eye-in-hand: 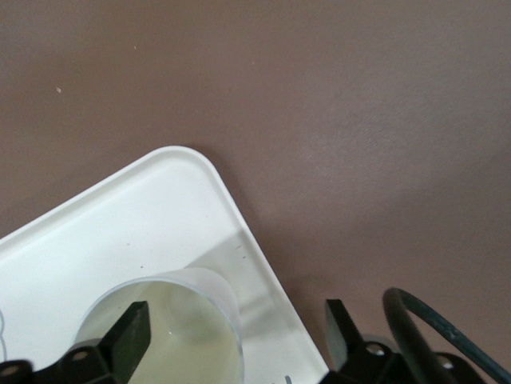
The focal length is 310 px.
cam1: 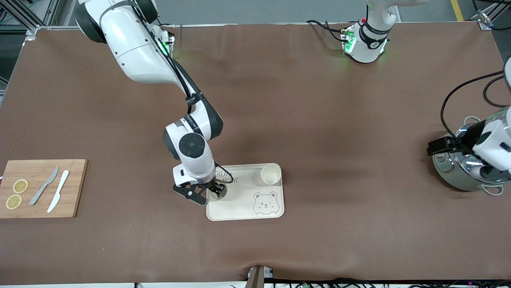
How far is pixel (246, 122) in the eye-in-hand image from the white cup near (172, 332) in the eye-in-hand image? 15.5 centimetres
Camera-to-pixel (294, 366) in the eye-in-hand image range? 20.9 centimetres
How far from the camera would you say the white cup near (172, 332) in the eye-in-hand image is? 21.2 centimetres
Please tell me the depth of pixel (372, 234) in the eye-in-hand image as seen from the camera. 21.5 centimetres
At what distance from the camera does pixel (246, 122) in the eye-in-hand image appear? 22.3 centimetres
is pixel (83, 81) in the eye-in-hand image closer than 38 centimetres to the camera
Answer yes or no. Yes
